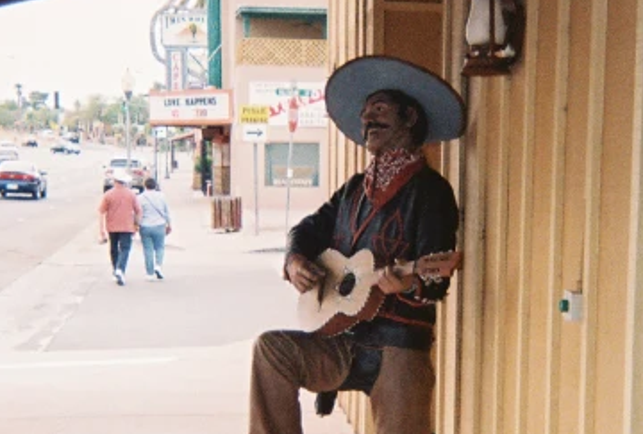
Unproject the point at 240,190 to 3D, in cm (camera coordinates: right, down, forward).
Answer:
(-228, -74, 2986)

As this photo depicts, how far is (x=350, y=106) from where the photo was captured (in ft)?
14.8

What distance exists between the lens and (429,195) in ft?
13.3

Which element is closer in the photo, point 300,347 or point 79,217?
point 300,347

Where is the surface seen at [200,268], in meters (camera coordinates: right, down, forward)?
(-1.98, 0.86, 17.41)

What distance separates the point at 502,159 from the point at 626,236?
3.78ft

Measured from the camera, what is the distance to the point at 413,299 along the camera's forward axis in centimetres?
400

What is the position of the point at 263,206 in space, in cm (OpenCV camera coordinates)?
(-163, -29, 3001)

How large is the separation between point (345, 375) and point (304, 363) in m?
0.19

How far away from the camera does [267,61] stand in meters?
29.2

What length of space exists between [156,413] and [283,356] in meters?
4.10

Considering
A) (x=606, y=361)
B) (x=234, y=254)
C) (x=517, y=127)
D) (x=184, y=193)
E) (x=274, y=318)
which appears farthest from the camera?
(x=184, y=193)

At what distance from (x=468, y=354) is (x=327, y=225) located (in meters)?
0.82

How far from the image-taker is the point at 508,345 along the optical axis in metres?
3.78

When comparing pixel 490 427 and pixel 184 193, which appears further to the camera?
pixel 184 193

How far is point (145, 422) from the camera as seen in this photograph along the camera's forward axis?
24.9 feet

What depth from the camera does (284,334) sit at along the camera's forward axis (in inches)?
159

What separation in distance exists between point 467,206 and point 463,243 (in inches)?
6.3

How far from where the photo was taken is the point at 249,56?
29.1 metres

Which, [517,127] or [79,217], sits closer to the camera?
[517,127]

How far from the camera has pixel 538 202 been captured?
3.44 meters

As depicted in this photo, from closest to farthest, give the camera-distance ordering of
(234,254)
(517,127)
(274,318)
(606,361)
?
(606,361) < (517,127) < (274,318) < (234,254)

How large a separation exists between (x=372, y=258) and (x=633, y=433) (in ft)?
5.19
